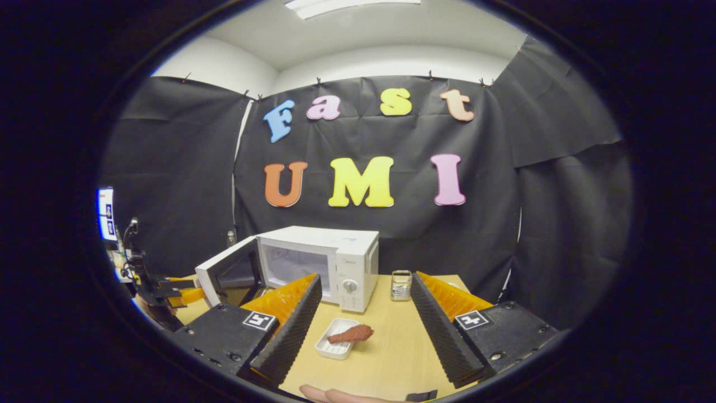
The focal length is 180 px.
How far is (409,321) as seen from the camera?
0.425 m

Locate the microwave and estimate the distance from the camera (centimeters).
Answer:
(341, 258), 47.6 centimeters

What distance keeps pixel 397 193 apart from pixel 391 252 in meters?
0.361

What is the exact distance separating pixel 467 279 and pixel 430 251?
31.9 cm

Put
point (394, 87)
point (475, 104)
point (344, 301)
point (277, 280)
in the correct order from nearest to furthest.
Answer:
point (344, 301), point (277, 280), point (475, 104), point (394, 87)

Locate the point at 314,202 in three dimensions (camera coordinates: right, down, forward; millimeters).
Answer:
(-259, -22, 1003)

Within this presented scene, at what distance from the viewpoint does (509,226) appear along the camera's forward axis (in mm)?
715

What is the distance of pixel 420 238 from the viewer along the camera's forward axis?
88.3 centimetres

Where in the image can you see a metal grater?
(401,285)

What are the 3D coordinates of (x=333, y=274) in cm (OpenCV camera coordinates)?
(-8.2, 24.3, 51.3)

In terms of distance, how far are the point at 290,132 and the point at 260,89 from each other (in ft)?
2.346

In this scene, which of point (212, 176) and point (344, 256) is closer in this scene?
point (344, 256)

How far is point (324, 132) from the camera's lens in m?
1.004

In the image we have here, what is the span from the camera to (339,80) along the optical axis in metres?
0.974

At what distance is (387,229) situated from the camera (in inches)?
36.43

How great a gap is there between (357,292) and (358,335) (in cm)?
18.3

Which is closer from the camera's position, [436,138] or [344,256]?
[344,256]

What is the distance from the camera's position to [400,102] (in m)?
0.903

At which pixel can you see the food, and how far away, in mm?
(351, 334), 290 mm

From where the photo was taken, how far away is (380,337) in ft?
1.140
